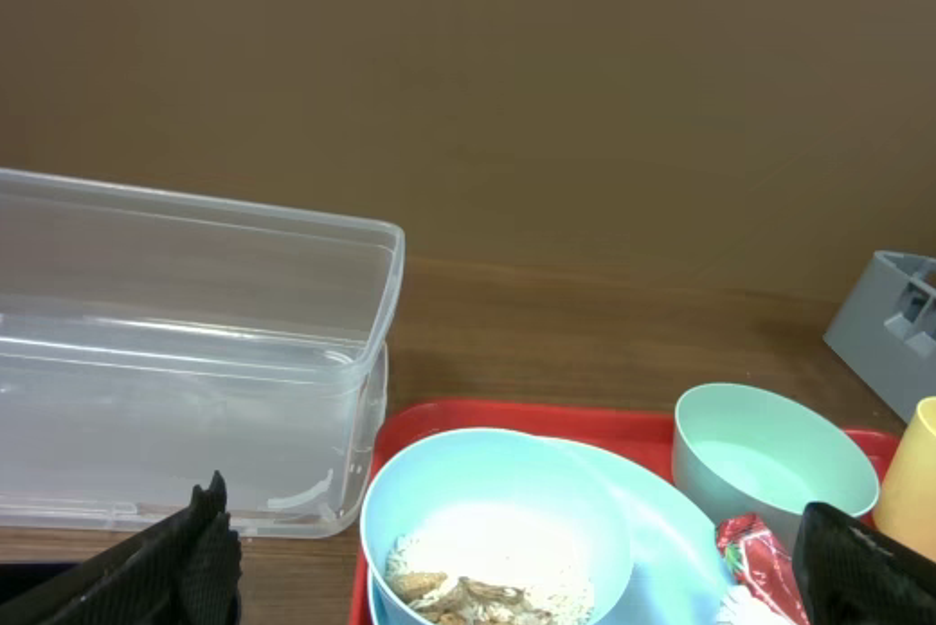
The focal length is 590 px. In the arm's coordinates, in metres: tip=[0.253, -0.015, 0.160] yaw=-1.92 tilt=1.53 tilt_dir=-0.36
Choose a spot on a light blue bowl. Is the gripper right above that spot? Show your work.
Light blue bowl: pixel (481, 465)
Going straight down, the gripper lands: below the image
Gap right in the image: about 0.009 m
Gap up in the image: about 0.172 m
Image right, in the arm's axes = (cos(yaw), sin(yaw)) = (cos(-1.92), sin(-1.92)) = (-0.342, -0.940)
Image up, in the arm's axes = (-sin(yaw), cos(yaw)) = (0.940, -0.342)
Move = gap right * image right + gap up * image up = 0.009 * (-0.342, -0.940) + 0.172 * (0.940, -0.342) = (0.159, -0.067) m
Goal = tip + move = (0.253, -0.015) + (0.159, -0.067) = (0.412, -0.082) m
Distance to move = sqrt(0.159^2 + (-0.067)^2) = 0.173 m
Lined up (within 0.02 m)? 0.173 >= 0.02, so no
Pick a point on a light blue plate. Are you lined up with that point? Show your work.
Light blue plate: pixel (661, 618)
Going straight down, the gripper lands: below the image
Gap right in the image: about 0.105 m
Gap up in the image: about 0.112 m
Image right, in the arm's axes = (cos(yaw), sin(yaw)) = (cos(-1.92), sin(-1.92)) = (-0.342, -0.940)
Image up, in the arm's axes = (-sin(yaw), cos(yaw)) = (0.940, -0.342)
Move = gap right * image right + gap up * image up = 0.105 * (-0.342, -0.940) + 0.112 * (0.940, -0.342) = (0.069, -0.137) m
Goal = tip + move = (0.253, -0.015) + (0.069, -0.137) = (0.322, -0.152) m
Distance to move = sqrt(0.069^2 + (-0.137)^2) = 0.153 m
Lined up (within 0.02 m)? 0.153 >= 0.02, so no
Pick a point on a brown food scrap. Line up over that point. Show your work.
Brown food scrap: pixel (416, 584)
Going straight down, the gripper lands: below the image
Gap right in the image: about -0.015 m
Gap up in the image: about 0.102 m
Image right, in the arm's axes = (cos(yaw), sin(yaw)) = (cos(-1.92), sin(-1.92)) = (-0.342, -0.940)
Image up, in the arm's axes = (-sin(yaw), cos(yaw)) = (0.940, -0.342)
Move = gap right * image right + gap up * image up = -0.015 * (-0.342, -0.940) + 0.102 * (0.940, -0.342) = (0.101, -0.021) m
Goal = tip + move = (0.253, -0.015) + (0.101, -0.021) = (0.354, -0.036) m
Distance to move = sqrt(0.101^2 + (-0.021)^2) = 0.103 m
Already lined up (within 0.02 m)? 0.103 >= 0.02, so no
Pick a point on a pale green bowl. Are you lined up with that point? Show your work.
Pale green bowl: pixel (769, 460)
Going straight down, the gripper lands: below the image
Gap right in the image: about 0.212 m
Gap up in the image: about 0.242 m
Image right, in the arm's axes = (cos(yaw), sin(yaw)) = (cos(-1.92), sin(-1.92)) = (-0.342, -0.940)
Image up, in the arm's axes = (-sin(yaw), cos(yaw)) = (0.940, -0.342)
Move = gap right * image right + gap up * image up = 0.212 * (-0.342, -0.940) + 0.242 * (0.940, -0.342) = (0.155, -0.282) m
Goal = tip + move = (0.253, -0.015) + (0.155, -0.282) = (0.408, -0.297) m
Distance to move = sqrt(0.155^2 + (-0.282)^2) = 0.322 m
Lined up (within 0.02 m)? 0.322 >= 0.02, so no
